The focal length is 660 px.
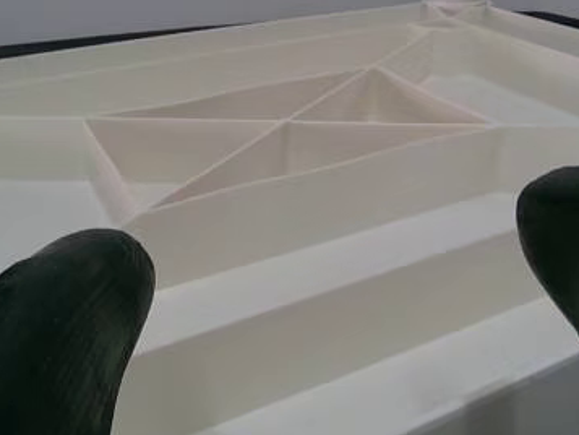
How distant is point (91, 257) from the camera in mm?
87

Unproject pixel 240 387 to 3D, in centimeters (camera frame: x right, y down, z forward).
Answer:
(-1.2, 4.2, 16.8)

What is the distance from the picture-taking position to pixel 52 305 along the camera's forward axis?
0.072 meters

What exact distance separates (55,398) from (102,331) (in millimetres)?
13

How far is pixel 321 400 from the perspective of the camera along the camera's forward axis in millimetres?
171

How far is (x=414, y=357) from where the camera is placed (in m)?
0.188

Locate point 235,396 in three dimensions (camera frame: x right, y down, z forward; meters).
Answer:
(-0.013, 0.044, 0.167)

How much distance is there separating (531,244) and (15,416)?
3.03 inches

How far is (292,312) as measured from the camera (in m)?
0.176

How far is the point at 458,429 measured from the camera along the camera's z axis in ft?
0.524

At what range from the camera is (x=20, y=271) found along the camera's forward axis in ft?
0.262

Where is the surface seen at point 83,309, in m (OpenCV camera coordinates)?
(-0.024, 0.010, 0.076)

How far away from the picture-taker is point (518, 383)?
164mm

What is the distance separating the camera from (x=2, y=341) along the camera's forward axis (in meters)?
0.066
